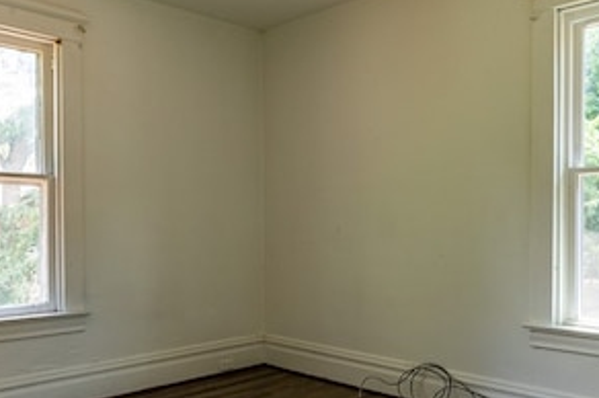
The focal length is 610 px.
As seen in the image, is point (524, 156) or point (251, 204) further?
point (251, 204)

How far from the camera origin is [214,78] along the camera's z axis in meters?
4.66

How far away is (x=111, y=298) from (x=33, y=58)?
5.08 feet

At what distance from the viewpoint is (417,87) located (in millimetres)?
3872

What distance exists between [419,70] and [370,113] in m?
0.46

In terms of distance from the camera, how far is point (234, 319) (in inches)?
184

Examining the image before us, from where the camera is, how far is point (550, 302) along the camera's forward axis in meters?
3.19

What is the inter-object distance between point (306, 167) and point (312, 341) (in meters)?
1.30

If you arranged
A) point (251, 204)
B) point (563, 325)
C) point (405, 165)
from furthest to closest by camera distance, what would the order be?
point (251, 204) → point (405, 165) → point (563, 325)

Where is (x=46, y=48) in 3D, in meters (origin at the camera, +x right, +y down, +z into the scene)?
(-1.53, -0.90, 3.82)

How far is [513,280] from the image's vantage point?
334 centimetres

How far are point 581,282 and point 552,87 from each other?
3.42ft

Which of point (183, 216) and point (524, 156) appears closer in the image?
point (524, 156)

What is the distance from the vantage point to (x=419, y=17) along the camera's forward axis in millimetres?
3880

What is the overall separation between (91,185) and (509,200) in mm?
2558

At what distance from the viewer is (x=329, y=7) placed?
444 cm

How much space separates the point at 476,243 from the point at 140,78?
2467mm

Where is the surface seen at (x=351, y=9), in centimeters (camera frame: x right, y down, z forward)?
(37, -129, 430)

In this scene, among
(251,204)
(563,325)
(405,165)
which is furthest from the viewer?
(251,204)

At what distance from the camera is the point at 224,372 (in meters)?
4.53

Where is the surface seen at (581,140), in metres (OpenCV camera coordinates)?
(1.49, -0.30, 3.19)

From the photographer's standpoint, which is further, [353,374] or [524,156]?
[353,374]

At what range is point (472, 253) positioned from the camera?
11.6 ft
